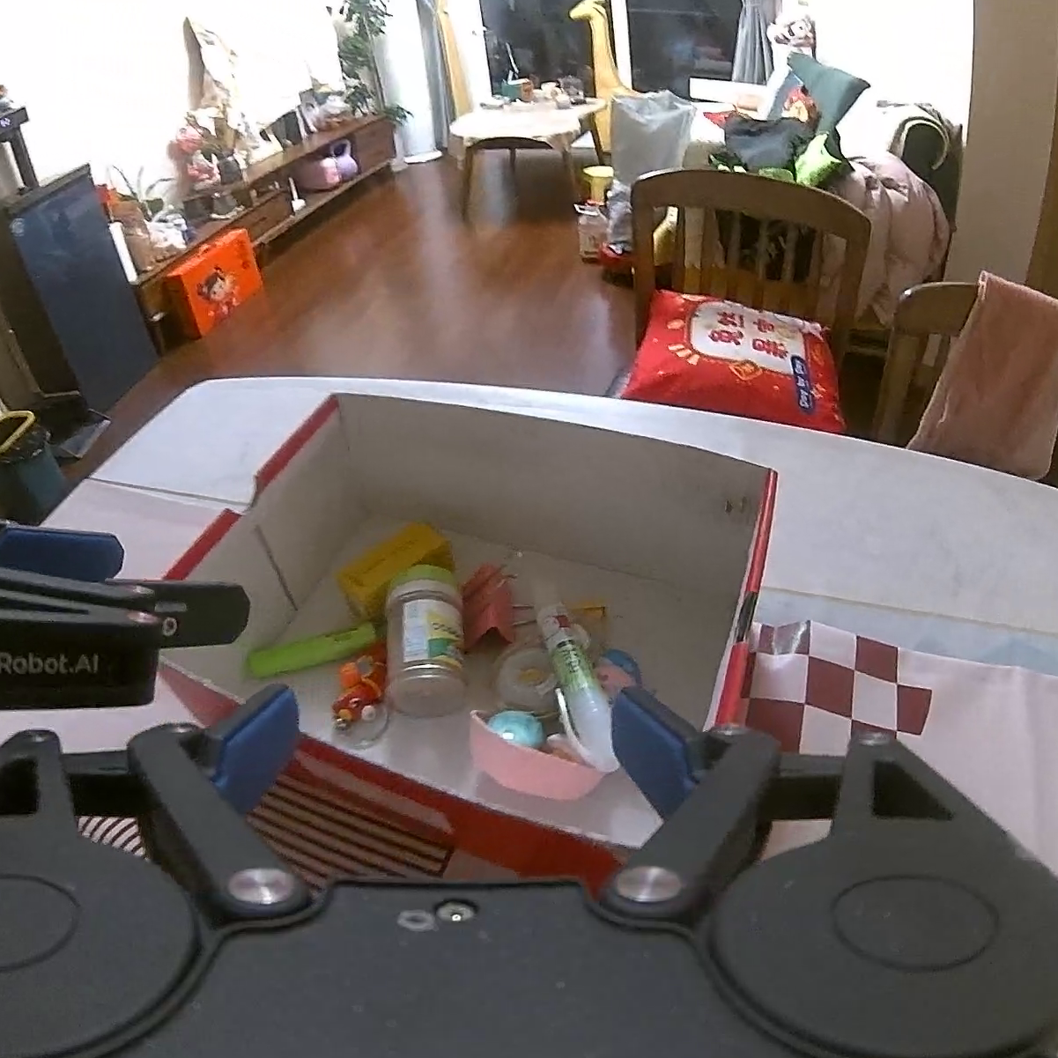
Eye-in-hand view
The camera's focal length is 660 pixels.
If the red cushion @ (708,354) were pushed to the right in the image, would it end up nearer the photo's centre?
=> no
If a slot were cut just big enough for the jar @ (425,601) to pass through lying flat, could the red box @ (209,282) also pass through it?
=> no
